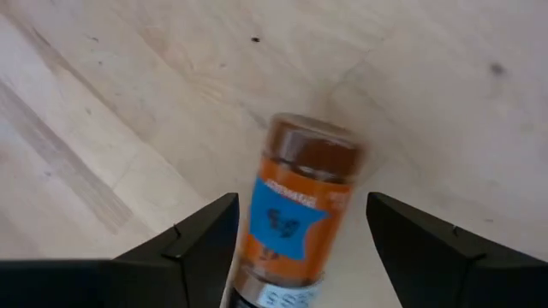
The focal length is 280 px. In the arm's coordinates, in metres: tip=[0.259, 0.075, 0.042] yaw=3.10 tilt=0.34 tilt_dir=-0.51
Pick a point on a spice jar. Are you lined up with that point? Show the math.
Spice jar: pixel (298, 213)
Where the gripper would land: (302, 202)
Error right in the image ≈ -0.001 m
Error up in the image ≈ -0.003 m
Image right, in the arm's axes = (cos(yaw), sin(yaw)) = (cos(3.10), sin(3.10)) = (-0.999, 0.042)
Image up, in the arm's axes = (-sin(yaw), cos(yaw)) = (-0.042, -0.999)
Move = error right × image right + error up × image up = -0.001 × (-0.999, 0.042) + (-0.003) × (-0.042, -0.999) = (0.001, 0.003) m
Goal = tip + move = (0.259, 0.075) + (0.001, 0.003) = (0.260, 0.078) m
Length of the move = √(0.001² + 0.003²) = 0.003 m
Lined up (within 0.02 m)? 0.003 < 0.02, so yes
